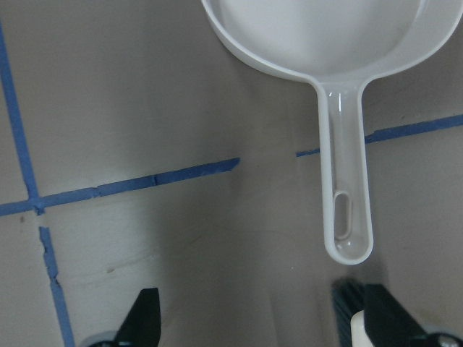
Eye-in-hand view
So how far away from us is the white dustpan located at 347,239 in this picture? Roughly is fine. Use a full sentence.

The depth of the white dustpan located at 347,239 is 23cm.

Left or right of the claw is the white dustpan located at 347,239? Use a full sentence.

The side of the gripper that the white dustpan located at 347,239 is on is the right.

